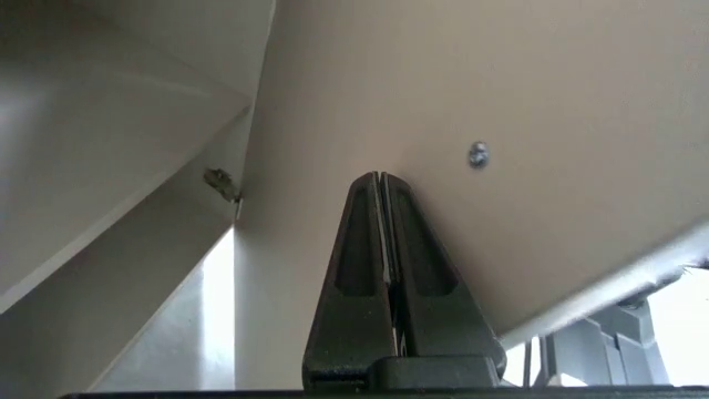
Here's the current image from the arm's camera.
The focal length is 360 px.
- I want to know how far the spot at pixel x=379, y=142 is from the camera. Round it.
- roughly 7 inches
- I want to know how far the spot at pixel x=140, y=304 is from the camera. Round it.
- roughly 20 inches
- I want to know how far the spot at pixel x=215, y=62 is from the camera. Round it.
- roughly 18 inches
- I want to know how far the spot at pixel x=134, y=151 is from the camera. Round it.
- roughly 14 inches
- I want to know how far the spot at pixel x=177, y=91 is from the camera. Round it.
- roughly 17 inches
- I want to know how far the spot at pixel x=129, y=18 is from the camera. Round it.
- roughly 17 inches
